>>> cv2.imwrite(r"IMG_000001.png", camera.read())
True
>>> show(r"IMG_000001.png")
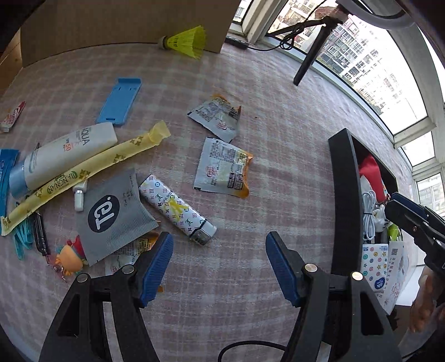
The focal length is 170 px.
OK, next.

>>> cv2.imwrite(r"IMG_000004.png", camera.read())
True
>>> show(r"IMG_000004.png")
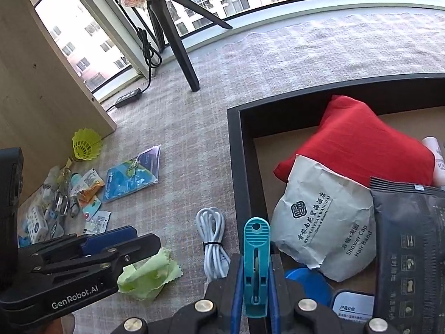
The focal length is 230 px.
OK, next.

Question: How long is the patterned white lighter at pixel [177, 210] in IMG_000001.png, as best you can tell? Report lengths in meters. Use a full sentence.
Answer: In real life, the patterned white lighter at pixel [177, 210] in IMG_000001.png is about 0.080 m long.

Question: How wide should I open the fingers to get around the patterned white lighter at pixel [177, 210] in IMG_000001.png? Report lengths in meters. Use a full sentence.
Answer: From the image, the width of the patterned white lighter at pixel [177, 210] in IMG_000001.png is estimated at 0.021 m.

